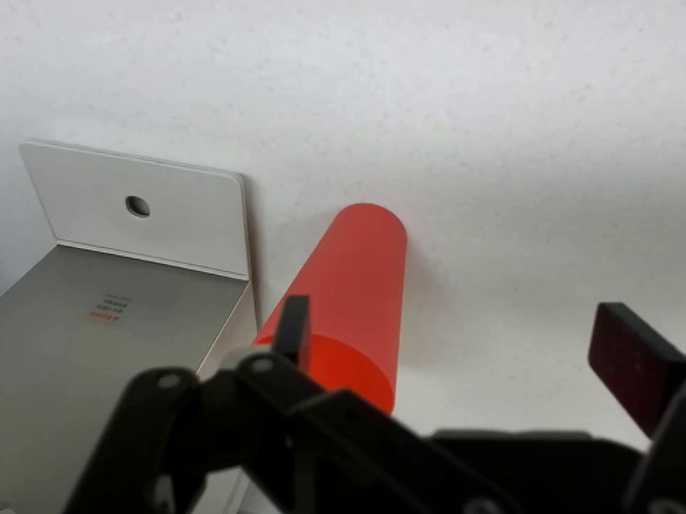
what is distance of the coffeemaker near (x=146, y=308) to the camera
I need it in centimetres.
Answer:
40.9 centimeters
Order the spot at (x=672, y=482) and the cup near (x=363, y=285) by distance to the camera: which is closest?
Answer:
the spot at (x=672, y=482)
I'm trying to figure out if the spot at (x=664, y=55) or the spot at (x=606, y=183) is closer to the camera. Which?
Answer:
the spot at (x=664, y=55)
Would you say the spot at (x=608, y=229) is behind the spot at (x=560, y=354), depth-wise, from the camera's view?
Answer:
no
Could you estimate how far the spot at (x=609, y=292) is from the camera? I need it in centimetres.
Answer:
38.5 centimeters
Estimate the camera's range to the spot at (x=361, y=66). I need it in centimetres.
Answer:
32.8 centimeters
